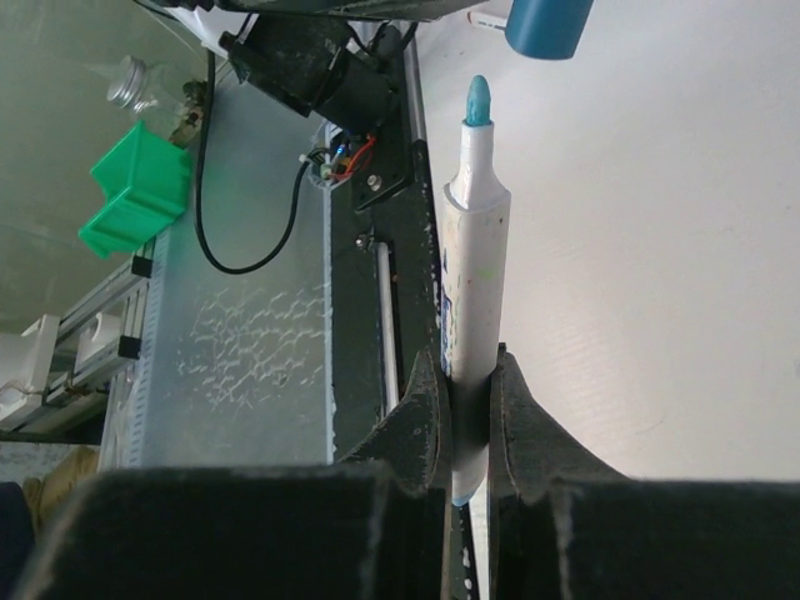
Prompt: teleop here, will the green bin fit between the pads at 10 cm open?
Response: no

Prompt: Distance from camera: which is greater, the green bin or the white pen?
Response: the green bin

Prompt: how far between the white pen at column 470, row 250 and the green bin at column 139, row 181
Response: 76.2 cm

